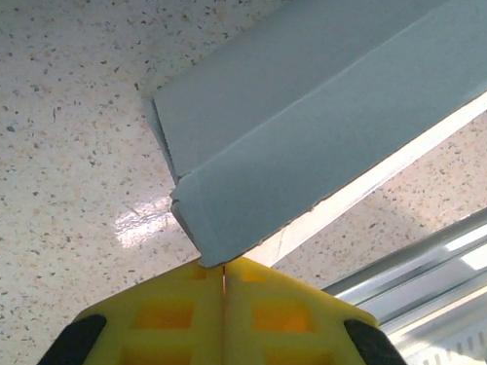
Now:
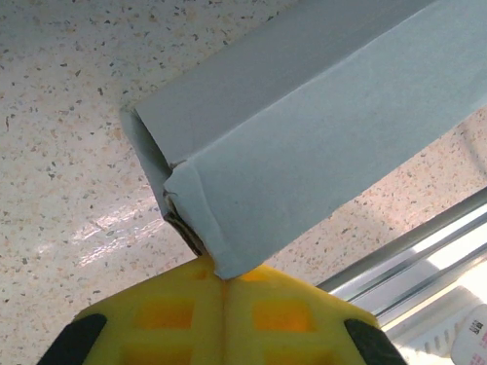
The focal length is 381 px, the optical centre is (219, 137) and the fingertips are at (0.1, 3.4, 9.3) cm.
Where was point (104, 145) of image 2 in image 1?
[139, 136]
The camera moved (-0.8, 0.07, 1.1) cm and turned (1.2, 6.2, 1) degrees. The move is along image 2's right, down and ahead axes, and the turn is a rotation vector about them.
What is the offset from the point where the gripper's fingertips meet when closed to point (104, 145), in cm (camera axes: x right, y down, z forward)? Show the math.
Match in image 1: (139, 136)
Lens distortion: small
Without the rotation = (139, 136) rotated by (-1.2, -6.2, -1) degrees = (95, 146)
Parallax in x = 95 - 104 = -9 px, too small to triangulate
Depth: about 20.7 cm
Right of the camera = (x - centre x) * depth / focal length = (104 - 219) * 20.7 / 381 = -6.2 cm
Down from the camera = (y - centre y) * depth / focal length = (145 - 137) * 20.7 / 381 = 0.4 cm
From the fingertips = (right, down, depth) - fingertips = (-6.2, 0.4, 20.7) - (0.1, 3.4, 9.3) = (-6.3, -3.0, 11.4) cm
Would closing now pinch that exact spot? no
